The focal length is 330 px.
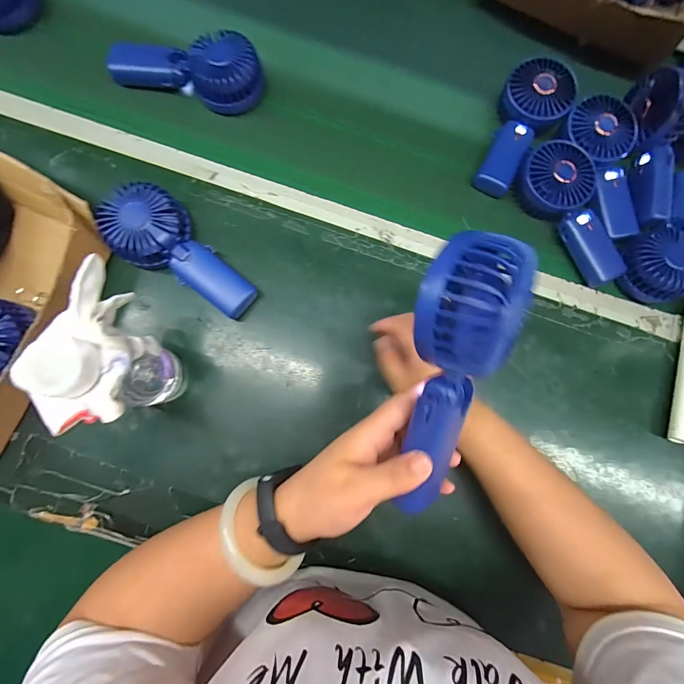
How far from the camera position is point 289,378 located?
376mm

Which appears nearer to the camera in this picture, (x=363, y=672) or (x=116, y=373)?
(x=363, y=672)

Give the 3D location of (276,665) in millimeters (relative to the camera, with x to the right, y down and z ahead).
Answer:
(-39, 192, 196)

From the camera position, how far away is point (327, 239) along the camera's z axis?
0.40 metres

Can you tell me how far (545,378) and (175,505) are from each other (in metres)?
0.44

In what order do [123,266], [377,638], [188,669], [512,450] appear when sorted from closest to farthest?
[377,638] < [188,669] < [512,450] < [123,266]

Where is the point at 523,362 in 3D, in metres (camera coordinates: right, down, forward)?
(0.214, 0.023, 0.392)

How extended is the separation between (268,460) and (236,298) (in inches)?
7.05

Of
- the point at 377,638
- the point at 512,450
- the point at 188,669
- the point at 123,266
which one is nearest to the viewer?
the point at 377,638

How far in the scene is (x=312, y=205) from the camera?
0.41 m

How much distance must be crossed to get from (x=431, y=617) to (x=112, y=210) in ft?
1.55

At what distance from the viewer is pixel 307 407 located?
1.225 feet

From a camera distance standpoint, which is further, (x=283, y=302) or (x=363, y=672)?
(x=283, y=302)

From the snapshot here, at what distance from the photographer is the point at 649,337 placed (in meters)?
0.40

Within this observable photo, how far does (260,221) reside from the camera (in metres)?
0.40

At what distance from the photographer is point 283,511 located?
0.744 feet

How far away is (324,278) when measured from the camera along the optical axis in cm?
39.2

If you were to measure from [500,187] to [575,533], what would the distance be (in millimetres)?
379

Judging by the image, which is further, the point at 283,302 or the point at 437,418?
the point at 283,302

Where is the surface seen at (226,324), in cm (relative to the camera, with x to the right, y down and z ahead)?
(-13.4, -2.0, 38.3)

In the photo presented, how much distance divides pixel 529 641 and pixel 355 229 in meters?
0.51

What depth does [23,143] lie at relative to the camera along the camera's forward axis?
397 millimetres
